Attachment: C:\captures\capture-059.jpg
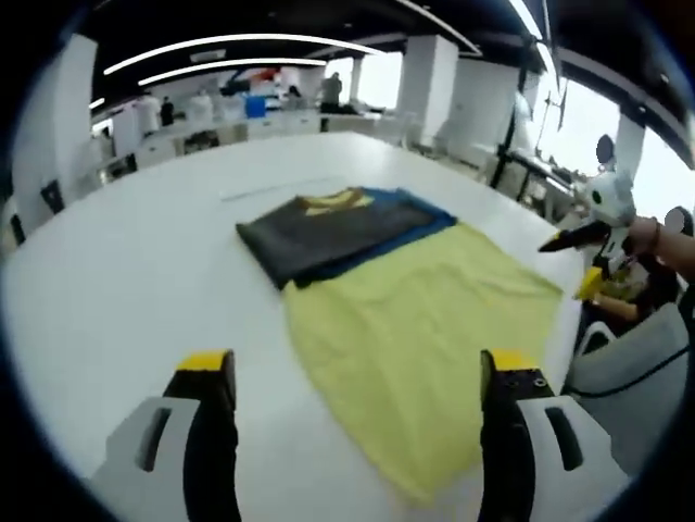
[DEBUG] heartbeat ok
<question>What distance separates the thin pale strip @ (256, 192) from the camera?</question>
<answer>42.1 centimeters</answer>
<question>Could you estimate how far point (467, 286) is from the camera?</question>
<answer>26.4 centimeters</answer>
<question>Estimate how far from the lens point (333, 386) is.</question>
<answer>15.8 centimeters</answer>
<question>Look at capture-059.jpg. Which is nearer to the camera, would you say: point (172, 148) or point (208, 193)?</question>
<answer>Point (208, 193)</answer>
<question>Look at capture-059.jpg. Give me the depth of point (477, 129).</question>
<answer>362.3 centimeters</answer>
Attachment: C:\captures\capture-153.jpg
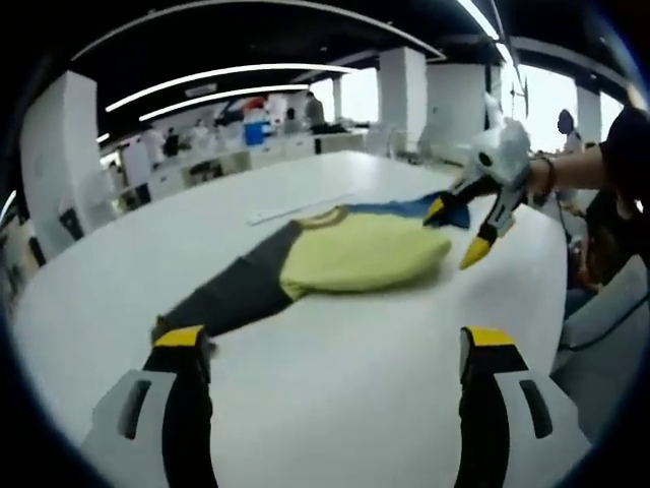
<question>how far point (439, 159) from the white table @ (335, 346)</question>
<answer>493.6 centimeters</answer>
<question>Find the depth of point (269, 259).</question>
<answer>33.5 centimeters</answer>
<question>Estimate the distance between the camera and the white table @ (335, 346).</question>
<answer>20.7 centimeters</answer>
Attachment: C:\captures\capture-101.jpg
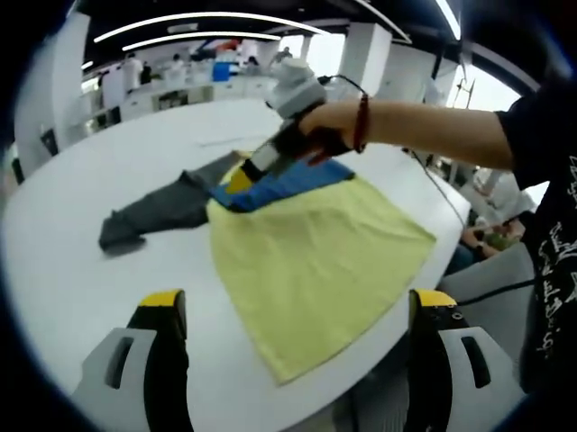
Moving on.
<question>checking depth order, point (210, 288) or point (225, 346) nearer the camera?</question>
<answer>Point (225, 346)</answer>
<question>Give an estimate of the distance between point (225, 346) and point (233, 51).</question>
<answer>664.5 centimeters</answer>
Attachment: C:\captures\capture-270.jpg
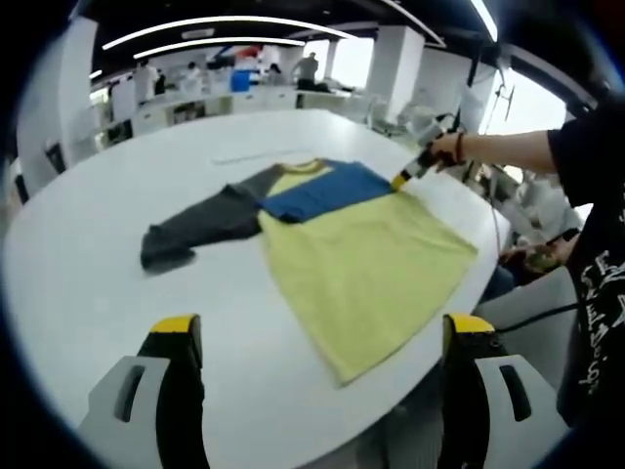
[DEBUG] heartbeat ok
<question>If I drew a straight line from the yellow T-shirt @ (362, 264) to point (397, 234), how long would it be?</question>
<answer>10.4 centimeters</answer>
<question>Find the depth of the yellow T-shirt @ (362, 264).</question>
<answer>28.7 centimeters</answer>
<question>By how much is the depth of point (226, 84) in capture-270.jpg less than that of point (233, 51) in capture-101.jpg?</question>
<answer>235.6 centimeters</answer>
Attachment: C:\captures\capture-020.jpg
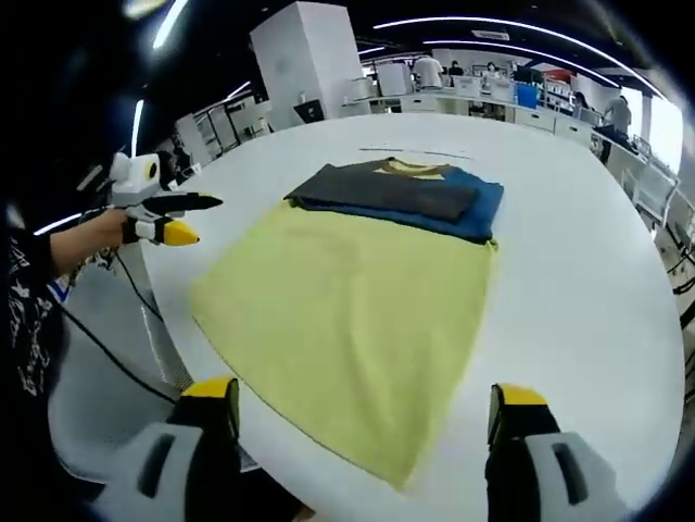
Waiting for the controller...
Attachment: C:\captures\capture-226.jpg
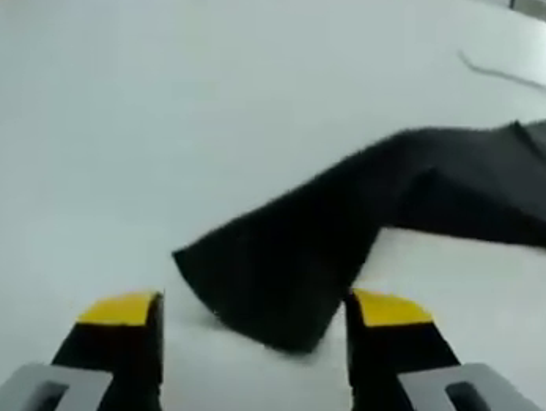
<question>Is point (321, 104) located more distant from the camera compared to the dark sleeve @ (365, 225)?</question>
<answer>Yes</answer>
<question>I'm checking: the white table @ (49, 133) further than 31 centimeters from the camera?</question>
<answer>No</answer>
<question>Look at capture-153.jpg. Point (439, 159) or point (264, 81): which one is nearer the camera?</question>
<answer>Point (439, 159)</answer>
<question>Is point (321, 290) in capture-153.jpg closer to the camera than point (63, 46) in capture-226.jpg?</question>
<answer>Yes</answer>
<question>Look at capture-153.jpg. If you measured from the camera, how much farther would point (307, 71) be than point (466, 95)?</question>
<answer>164.5 centimeters</answer>
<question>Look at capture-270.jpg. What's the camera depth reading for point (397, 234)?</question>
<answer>34.7 centimeters</answer>
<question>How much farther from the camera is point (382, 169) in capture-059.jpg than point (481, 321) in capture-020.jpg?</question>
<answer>43.1 centimeters</answer>
